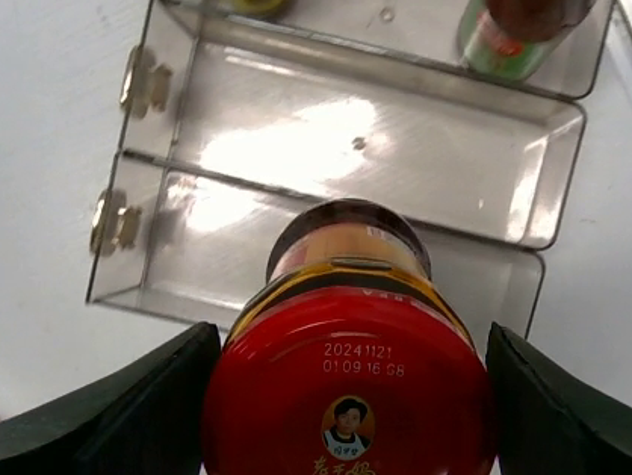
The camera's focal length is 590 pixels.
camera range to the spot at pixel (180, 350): 12.6 cm
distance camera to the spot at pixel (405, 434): 11.9 cm
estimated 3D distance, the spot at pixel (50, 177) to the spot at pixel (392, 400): 32.7 cm
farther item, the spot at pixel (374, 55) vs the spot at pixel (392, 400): the spot at pixel (374, 55)
